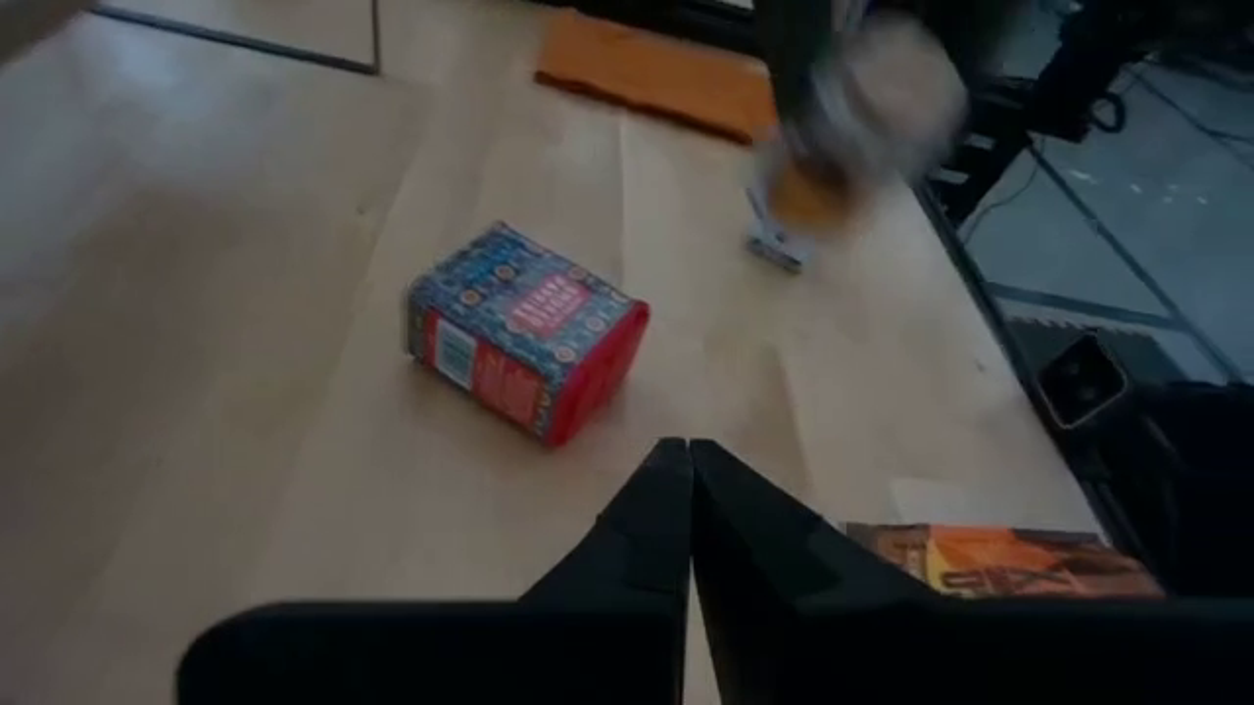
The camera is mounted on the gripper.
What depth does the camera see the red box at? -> It's roughly 25 cm from the lens.
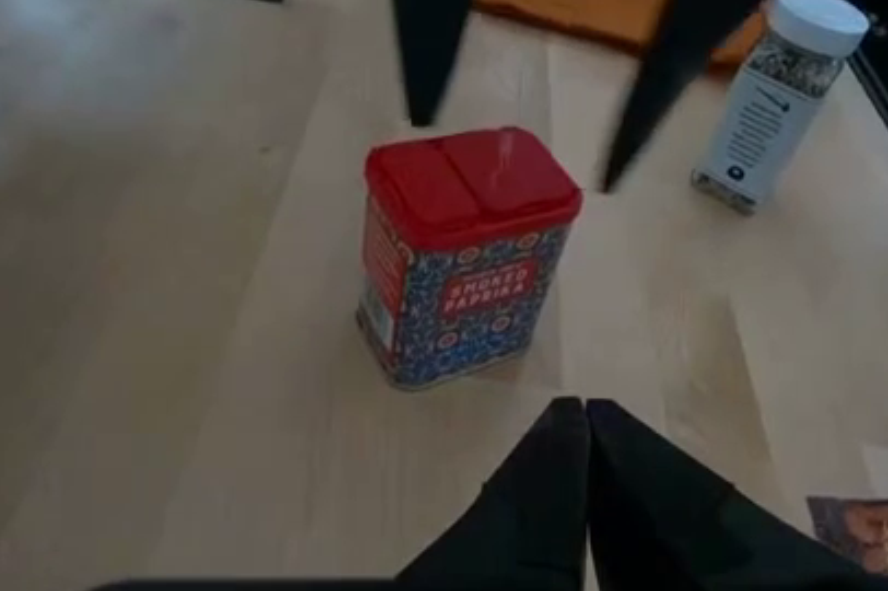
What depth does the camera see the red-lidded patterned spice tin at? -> It's roughly 22 cm from the lens.
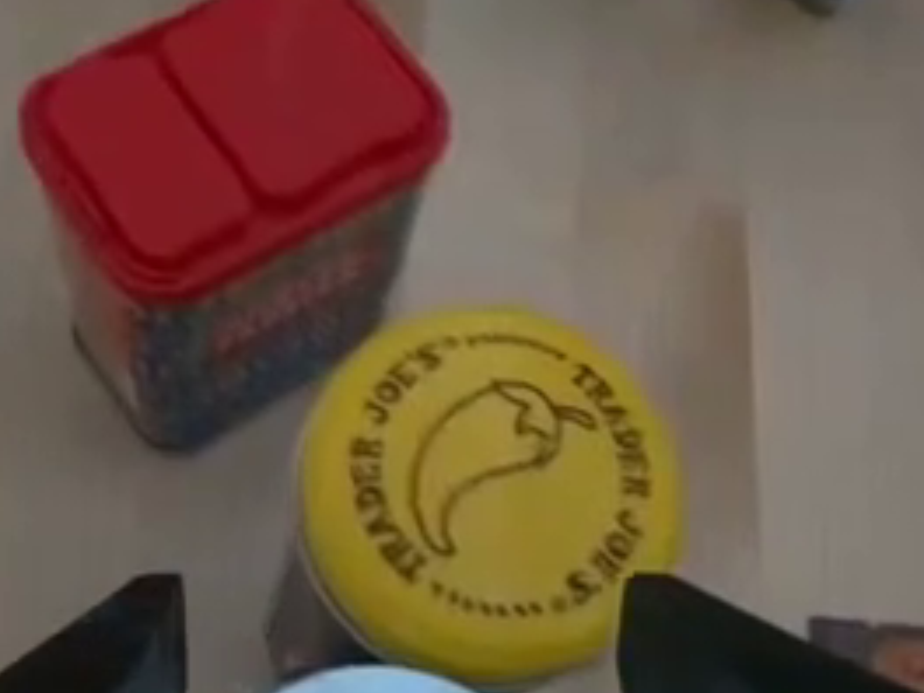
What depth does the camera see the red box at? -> It's roughly 18 cm from the lens.
